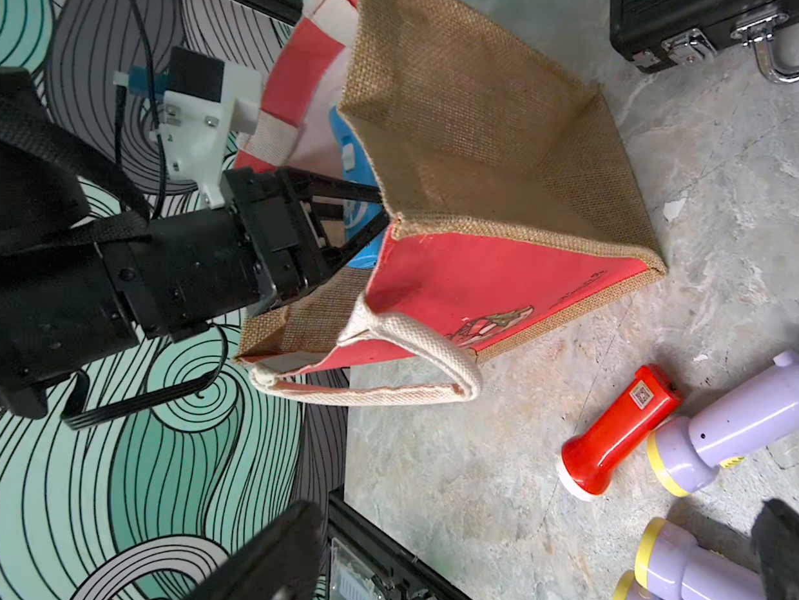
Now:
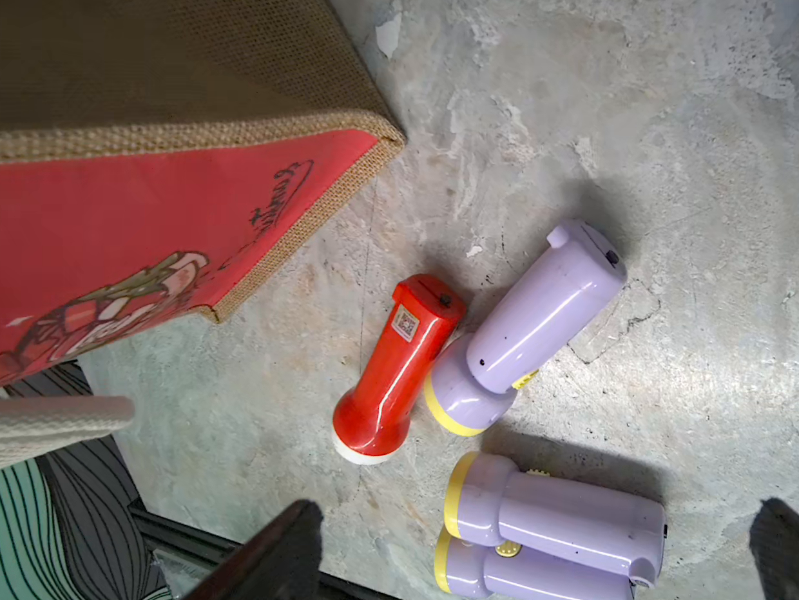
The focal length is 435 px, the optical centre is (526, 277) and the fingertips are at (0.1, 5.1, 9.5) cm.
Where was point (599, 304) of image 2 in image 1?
out of view
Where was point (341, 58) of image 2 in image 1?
[638, 216]
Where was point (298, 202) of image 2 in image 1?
[578, 296]
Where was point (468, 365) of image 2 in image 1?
[690, 436]
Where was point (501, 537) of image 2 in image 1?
[681, 597]
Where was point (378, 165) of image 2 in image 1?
[641, 284]
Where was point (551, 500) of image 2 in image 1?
[732, 576]
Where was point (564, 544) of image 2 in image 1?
out of view
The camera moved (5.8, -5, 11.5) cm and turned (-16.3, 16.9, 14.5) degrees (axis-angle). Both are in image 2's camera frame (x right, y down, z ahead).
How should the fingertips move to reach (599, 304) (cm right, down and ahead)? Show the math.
In image 1: out of view, so can't triangulate
Depth ≈ 19.1 cm
Right of the camera = (x - centre x) * depth / focal length = (599 - 526) * 19.1 / 435 = 3.2 cm
Down from the camera = (y - centre y) * depth / focal length = (304 - 277) * 19.1 / 435 = 1.2 cm
Offset = (right, down, depth) - fingertips = (3.2, 1.2, 19.1) - (0.1, 5.1, 9.5) = (3.1, -3.9, 9.6) cm
Between the fingers? no
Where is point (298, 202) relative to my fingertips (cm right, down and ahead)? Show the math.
In image 1: (578, 296)
Lens distortion: small
Without the rotation = (578, 296) rotated by (16.3, -16.9, -14.5) degrees = (436, 173)
Parallax in x = 436 - 298 = 138 px
Pixels from centre = 436 - 526 = -90 px
Depth = (focal length * move right - pixels from centre * move ahead) / parallax = (435 * 5.8 - (-90) * 11.5) / 138 = (2523 - (-1035)) / 138 = 3558 / 138 = 25.8 cm
Right of the camera ≈ -13.6 cm
Down from the camera ≈ -4.1 cm
Offset = (right, down, depth) - fingertips = (-13.6, -4.1, 25.8) - (0.1, 5.1, 9.5) = (-13.7, -9.2, 16.3) cm
Between the fingers? no
